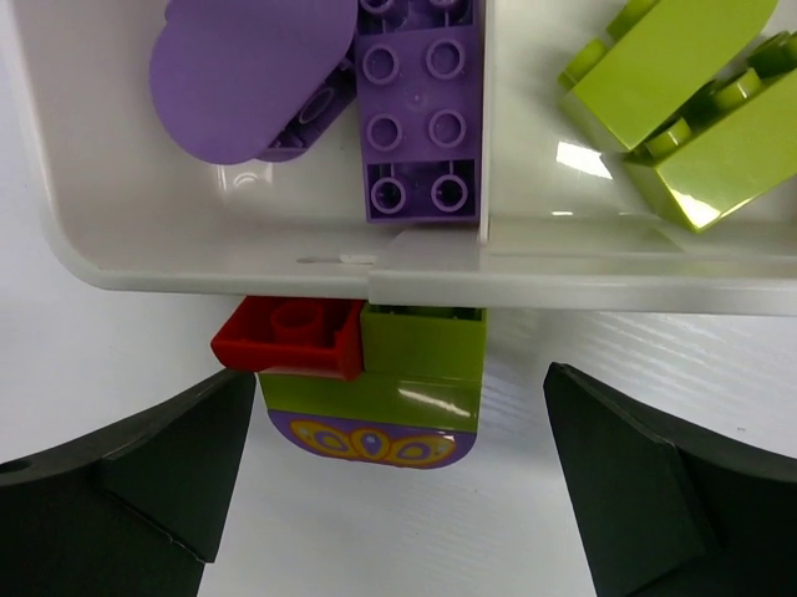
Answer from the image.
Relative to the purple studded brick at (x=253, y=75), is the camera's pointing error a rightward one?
Yes
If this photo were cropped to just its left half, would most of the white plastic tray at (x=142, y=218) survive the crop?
Yes
